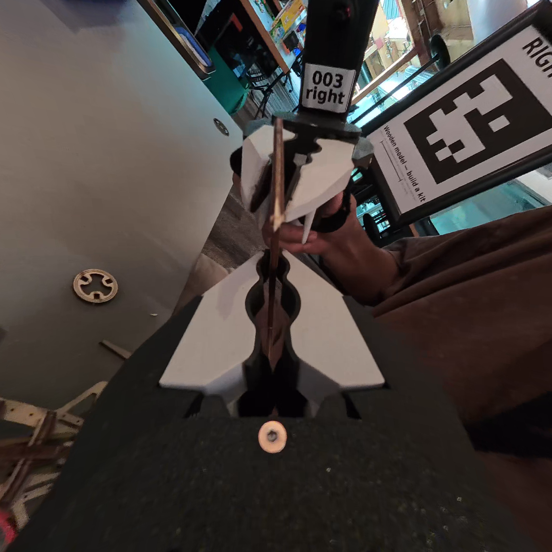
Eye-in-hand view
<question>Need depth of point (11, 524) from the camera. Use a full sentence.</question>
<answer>In camera coordinates, point (11, 524) has a depth of 84 mm.</answer>
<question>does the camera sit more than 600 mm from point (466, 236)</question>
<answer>No</answer>
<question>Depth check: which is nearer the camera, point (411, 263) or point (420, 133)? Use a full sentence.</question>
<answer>Weighing point (411, 263) against point (420, 133) for camera distance, the nearer is point (411, 263).</answer>
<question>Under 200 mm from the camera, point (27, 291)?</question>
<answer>Yes</answer>
